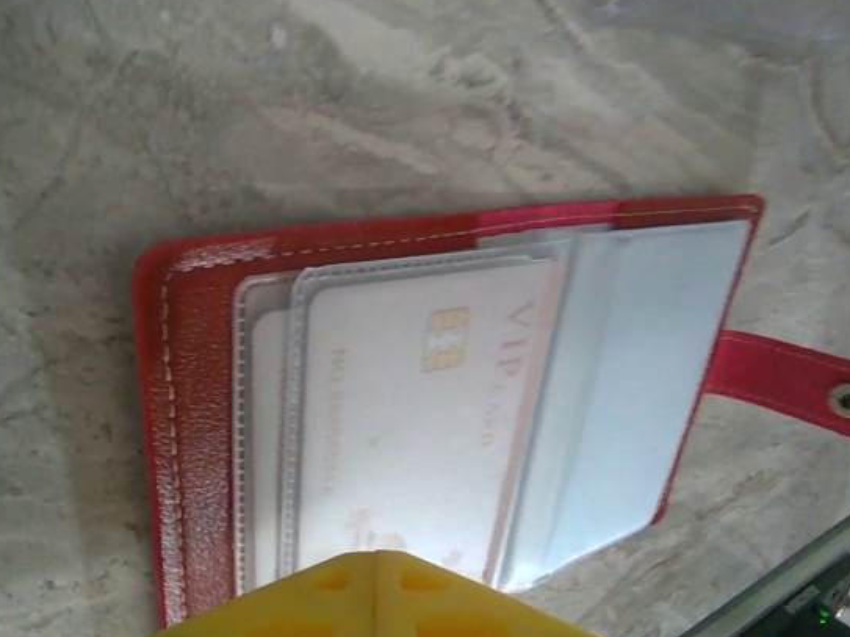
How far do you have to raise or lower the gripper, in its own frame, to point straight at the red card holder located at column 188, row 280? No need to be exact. Up 5 centimetres
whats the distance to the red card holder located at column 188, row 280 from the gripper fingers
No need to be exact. About 5 centimetres
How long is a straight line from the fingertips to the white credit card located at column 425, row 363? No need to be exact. About 4 centimetres
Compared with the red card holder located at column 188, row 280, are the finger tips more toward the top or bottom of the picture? Bottom
